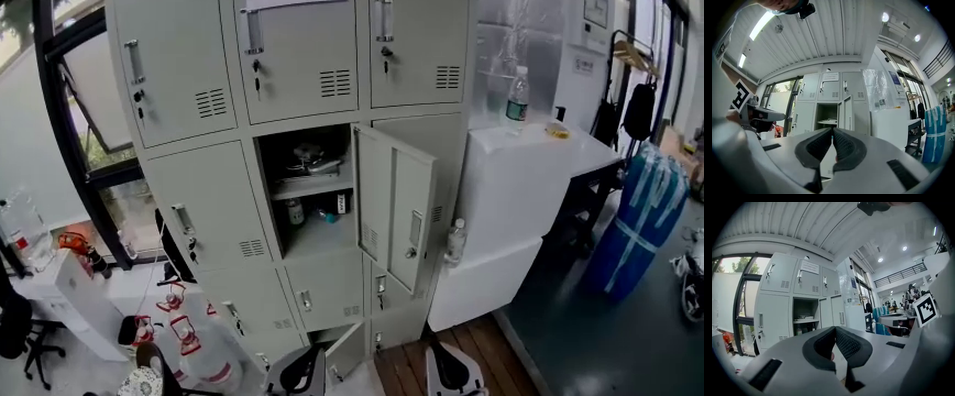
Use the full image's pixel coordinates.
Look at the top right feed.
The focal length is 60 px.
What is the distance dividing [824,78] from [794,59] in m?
1.698

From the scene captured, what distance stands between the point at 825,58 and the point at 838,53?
0.395 metres

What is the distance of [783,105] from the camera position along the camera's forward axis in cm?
152.3

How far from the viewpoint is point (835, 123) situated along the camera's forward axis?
1.879 ft

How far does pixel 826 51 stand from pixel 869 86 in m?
1.467

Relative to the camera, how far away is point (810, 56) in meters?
1.440

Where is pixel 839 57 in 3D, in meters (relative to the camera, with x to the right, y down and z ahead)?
(0.165, -1.133, 1.388)

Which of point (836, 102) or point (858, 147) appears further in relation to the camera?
point (836, 102)

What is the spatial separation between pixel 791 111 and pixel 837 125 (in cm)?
158.0

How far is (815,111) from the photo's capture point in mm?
604

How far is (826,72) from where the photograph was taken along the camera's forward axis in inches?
31.25

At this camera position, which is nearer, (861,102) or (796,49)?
(861,102)

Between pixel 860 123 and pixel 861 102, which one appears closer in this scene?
pixel 860 123

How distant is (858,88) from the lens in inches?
25.19

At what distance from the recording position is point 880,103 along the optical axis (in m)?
0.549

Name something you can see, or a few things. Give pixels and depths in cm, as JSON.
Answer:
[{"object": "open door", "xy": [846, 113], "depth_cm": 43.0}]

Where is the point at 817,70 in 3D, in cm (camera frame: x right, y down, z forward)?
(-47.7, -83.9, 161.3)

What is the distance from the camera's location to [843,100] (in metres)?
0.492
